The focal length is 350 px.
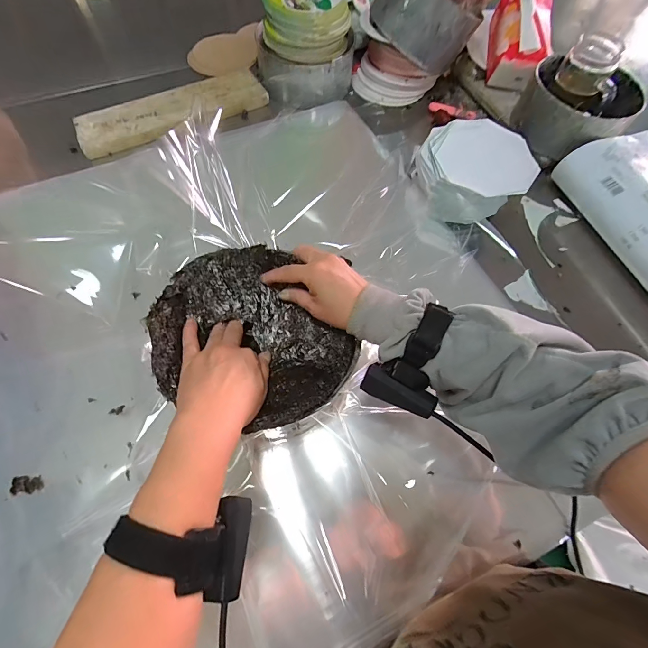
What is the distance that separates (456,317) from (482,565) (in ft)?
0.918

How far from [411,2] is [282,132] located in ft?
1.031

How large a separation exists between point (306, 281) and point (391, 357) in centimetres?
10.8

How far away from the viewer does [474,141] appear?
58.2cm

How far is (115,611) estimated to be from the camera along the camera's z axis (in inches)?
7.58

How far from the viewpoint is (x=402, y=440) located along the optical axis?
493 mm

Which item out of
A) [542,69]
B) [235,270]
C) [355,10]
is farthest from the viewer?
[355,10]

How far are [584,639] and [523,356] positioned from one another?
16.6 centimetres

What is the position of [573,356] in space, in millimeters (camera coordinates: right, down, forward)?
(193, 26, 267)

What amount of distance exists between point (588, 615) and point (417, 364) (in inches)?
7.35

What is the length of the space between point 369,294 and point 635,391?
8.11 inches

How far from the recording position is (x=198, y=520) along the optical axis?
22.8 cm

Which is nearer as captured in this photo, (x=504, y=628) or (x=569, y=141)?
(x=504, y=628)

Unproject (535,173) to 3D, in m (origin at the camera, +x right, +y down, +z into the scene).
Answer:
(0.305, -0.217, 0.502)

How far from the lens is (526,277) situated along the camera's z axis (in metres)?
0.532

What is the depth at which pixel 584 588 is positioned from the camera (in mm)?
221

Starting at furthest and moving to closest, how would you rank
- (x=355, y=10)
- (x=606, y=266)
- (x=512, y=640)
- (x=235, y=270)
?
(x=355, y=10) > (x=606, y=266) > (x=235, y=270) > (x=512, y=640)

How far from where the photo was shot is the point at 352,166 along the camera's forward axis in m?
0.725

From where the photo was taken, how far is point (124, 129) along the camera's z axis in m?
0.610

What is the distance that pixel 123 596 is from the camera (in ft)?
0.646

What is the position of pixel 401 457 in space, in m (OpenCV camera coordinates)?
(0.110, 0.193, 0.495)

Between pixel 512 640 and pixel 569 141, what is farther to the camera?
pixel 569 141

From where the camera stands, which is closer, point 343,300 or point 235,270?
point 343,300
